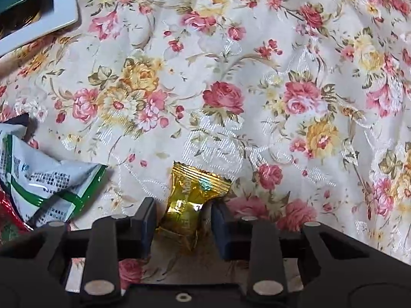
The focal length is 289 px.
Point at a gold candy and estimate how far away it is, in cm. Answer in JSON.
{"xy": [192, 203], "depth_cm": 13.9}
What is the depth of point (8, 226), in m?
0.149
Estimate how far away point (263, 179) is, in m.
0.168
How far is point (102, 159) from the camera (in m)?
0.180
